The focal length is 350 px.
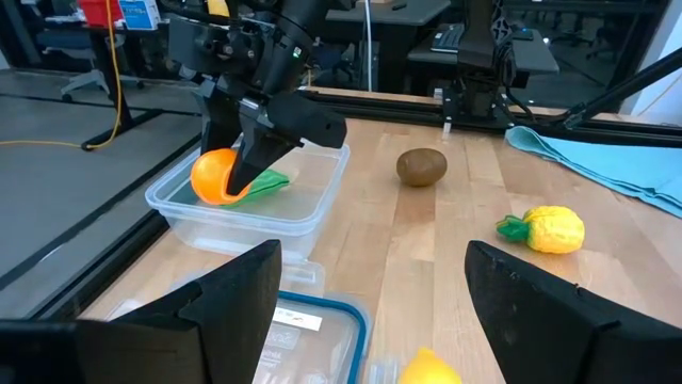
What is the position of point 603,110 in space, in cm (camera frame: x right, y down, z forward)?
(42.2, -13.8, 55.5)

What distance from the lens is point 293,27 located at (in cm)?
28.6

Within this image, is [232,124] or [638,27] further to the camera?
[638,27]

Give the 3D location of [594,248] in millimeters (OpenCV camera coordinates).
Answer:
(266, 56, 364)

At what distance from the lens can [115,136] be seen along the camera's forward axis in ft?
8.183

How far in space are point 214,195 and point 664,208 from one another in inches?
20.64

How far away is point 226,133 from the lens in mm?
334

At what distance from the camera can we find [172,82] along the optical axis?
3538mm

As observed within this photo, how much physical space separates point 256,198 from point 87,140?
2.644m

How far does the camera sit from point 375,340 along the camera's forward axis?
0.267 meters

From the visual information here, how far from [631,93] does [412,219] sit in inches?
17.33

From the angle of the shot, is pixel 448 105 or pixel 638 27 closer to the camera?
pixel 448 105

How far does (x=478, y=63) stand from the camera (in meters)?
0.558

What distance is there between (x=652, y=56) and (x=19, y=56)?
599.9 cm

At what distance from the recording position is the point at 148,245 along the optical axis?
0.346m

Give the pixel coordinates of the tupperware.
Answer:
[309, 209]

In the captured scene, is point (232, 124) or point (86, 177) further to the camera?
point (86, 177)

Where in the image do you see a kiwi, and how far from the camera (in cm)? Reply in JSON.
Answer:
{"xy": [422, 166], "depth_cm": 43.3}

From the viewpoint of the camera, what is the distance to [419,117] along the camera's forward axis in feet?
2.090
